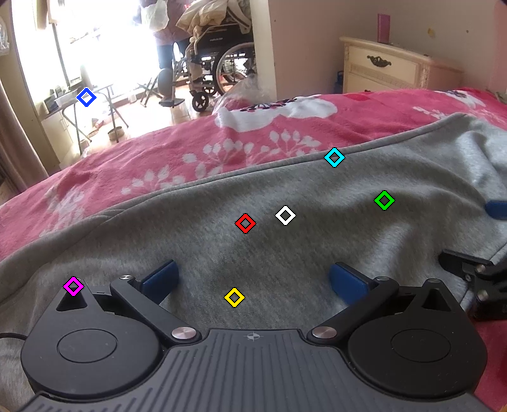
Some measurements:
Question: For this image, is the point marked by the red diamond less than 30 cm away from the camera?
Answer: yes

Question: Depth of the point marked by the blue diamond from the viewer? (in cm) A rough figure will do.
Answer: about 117 cm

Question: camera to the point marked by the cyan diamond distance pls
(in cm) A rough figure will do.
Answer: about 22 cm

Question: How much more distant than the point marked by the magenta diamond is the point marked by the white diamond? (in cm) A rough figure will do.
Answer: about 9 cm

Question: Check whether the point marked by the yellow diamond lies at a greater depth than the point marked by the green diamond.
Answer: no

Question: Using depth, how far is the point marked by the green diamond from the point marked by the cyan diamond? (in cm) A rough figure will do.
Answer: about 7 cm

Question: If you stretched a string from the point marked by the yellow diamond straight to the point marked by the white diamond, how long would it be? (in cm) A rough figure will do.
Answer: about 7 cm

